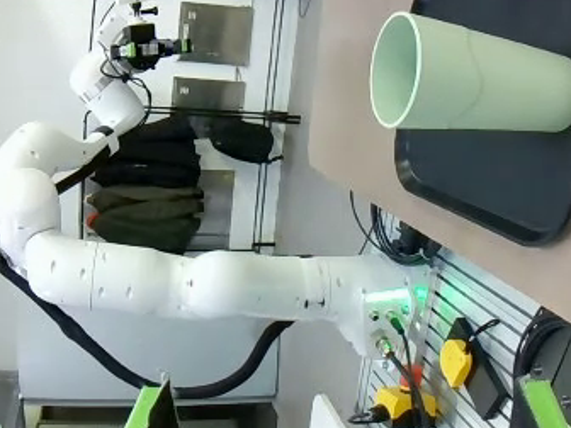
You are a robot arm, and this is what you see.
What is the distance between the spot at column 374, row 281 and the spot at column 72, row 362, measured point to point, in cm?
366.4

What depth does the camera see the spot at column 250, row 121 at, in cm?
433.4

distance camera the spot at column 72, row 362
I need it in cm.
413.0

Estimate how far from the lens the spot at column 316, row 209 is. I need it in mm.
3798

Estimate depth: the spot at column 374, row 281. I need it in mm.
1004

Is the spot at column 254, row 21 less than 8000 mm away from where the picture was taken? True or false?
true

